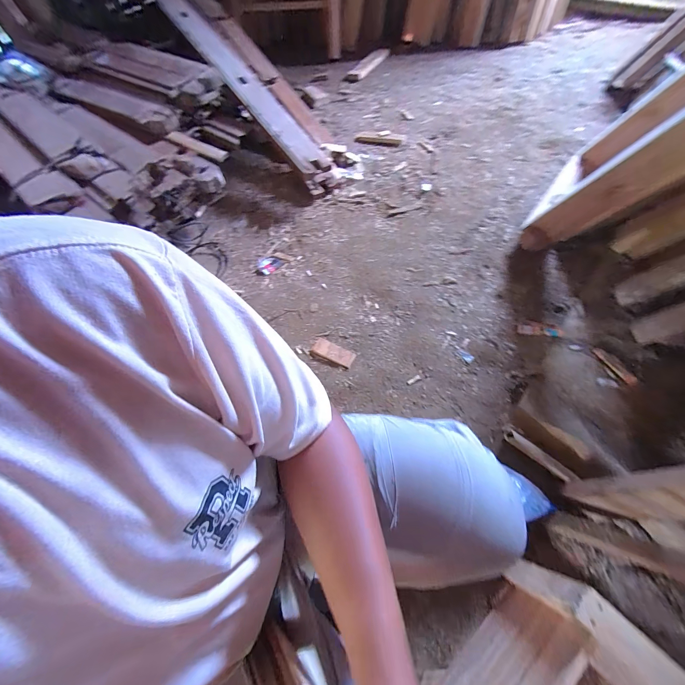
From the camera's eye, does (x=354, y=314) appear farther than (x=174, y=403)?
Yes

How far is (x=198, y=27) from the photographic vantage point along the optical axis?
1.511m

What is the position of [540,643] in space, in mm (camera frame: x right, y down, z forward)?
(276, 419, 412)

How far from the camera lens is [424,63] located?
1.717m

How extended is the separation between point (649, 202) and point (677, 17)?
1.070m

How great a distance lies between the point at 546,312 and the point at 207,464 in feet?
3.325

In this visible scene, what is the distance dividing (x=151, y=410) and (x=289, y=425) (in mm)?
133

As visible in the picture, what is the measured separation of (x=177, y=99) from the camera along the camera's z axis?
1.252 m

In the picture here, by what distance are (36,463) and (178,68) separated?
1.891 metres

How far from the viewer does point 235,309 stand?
0.240m

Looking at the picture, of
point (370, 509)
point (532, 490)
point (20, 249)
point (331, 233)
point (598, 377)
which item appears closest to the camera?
point (20, 249)

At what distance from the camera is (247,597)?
12.37 inches

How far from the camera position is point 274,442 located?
0.986ft

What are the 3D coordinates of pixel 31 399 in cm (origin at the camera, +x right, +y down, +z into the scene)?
(-15.3, 2.8, 14.6)

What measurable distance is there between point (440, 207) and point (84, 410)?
1.321m

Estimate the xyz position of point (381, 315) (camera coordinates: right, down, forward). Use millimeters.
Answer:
(136, -94, 1025)

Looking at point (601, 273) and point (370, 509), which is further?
point (601, 273)

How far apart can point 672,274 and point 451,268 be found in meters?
0.557

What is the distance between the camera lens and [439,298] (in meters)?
1.013

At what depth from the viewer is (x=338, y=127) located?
1626 mm

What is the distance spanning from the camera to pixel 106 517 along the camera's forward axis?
0.168 metres

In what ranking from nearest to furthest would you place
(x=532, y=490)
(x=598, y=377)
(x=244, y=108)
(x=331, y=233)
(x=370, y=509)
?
(x=370, y=509)
(x=532, y=490)
(x=598, y=377)
(x=331, y=233)
(x=244, y=108)

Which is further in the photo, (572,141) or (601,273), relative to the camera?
(572,141)
